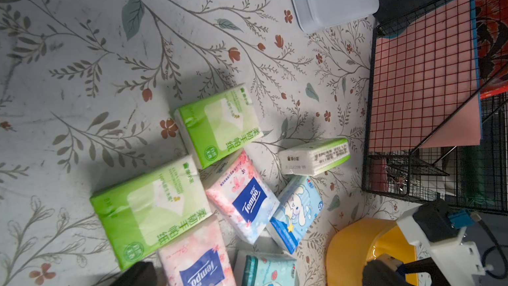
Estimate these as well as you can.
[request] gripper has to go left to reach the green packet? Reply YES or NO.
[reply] YES.
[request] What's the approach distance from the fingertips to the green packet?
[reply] 6.2 centimetres.
